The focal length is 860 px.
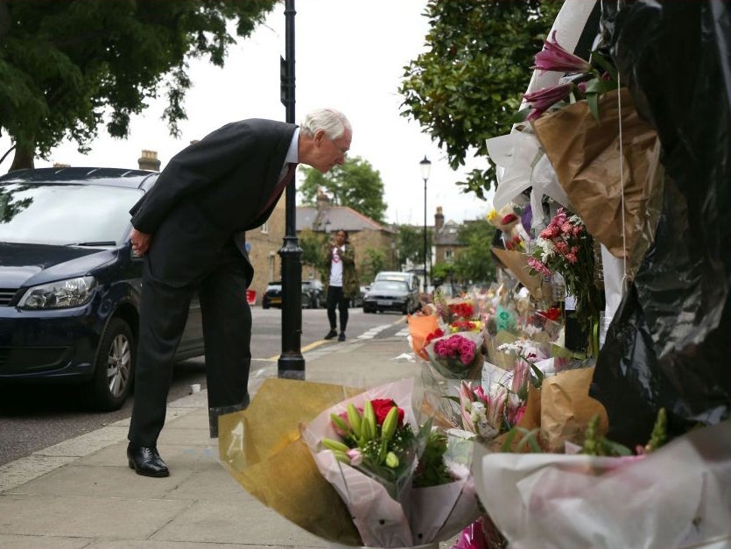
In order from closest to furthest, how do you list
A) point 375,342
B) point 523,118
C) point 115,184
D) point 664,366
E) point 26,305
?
point 664,366
point 523,118
point 26,305
point 115,184
point 375,342

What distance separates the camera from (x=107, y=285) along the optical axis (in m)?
6.17

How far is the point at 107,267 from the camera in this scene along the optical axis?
6.23 meters

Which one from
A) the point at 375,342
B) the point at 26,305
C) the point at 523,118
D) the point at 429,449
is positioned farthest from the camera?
the point at 375,342

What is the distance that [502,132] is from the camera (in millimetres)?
9055

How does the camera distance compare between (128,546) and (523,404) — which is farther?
(128,546)

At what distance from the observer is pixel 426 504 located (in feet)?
6.63

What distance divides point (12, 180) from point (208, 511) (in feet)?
15.7

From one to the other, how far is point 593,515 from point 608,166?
111 cm

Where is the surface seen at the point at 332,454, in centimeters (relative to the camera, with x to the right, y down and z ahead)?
(-7, 39, 185)

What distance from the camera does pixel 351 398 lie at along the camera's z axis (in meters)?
2.11

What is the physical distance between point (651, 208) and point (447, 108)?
283 inches

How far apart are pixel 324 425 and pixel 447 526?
0.38 meters

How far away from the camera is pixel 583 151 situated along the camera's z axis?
7.70 feet

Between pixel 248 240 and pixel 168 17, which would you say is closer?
pixel 168 17

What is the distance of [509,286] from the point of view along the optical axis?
7.34 meters

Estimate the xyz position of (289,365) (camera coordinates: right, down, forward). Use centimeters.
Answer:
(-74, 88, 835)

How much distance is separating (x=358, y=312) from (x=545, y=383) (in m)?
32.9

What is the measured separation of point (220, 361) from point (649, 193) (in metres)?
2.56

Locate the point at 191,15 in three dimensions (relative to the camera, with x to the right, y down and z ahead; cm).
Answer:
(-371, -553, 1839)

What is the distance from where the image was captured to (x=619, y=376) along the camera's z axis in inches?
71.6

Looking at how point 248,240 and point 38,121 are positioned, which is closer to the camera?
point 38,121

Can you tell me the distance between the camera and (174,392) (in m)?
7.64
